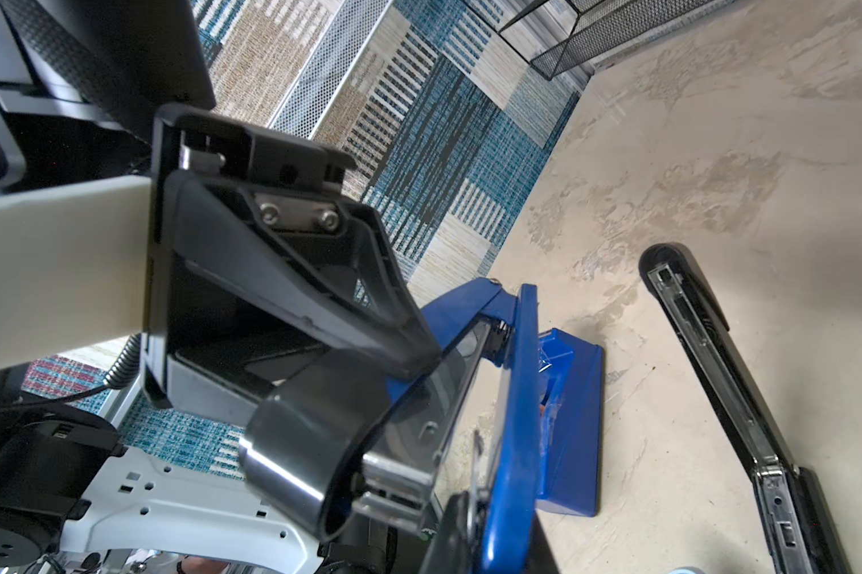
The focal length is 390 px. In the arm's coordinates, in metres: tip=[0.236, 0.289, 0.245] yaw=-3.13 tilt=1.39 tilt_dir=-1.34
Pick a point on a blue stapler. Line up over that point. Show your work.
Blue stapler: pixel (512, 411)
Going straight down, the gripper lands at: (484, 518)
Error right in the picture ≈ 0.019 m
Error up in the picture ≈ 0.016 m
Picture right, in the arm's axes = (cos(yaw), sin(yaw)) = (cos(-3.13), sin(-3.13)) = (-1.000, -0.012)
Picture up, in the arm's axes = (-sin(yaw), cos(yaw)) = (0.012, -1.000)
Move = error right * picture right + error up * picture up = 0.019 * (-1.000, -0.012) + 0.016 * (0.012, -1.000) = (-0.019, -0.016) m
New position = tip + move = (0.236, 0.289) + (-0.019, -0.016) = (0.217, 0.273) m
Length of the move = sqrt((-0.019)^2 + (-0.016)^2) = 0.025 m
Lined up before moving (within 0.02 m)? 0.025 >= 0.02, so no
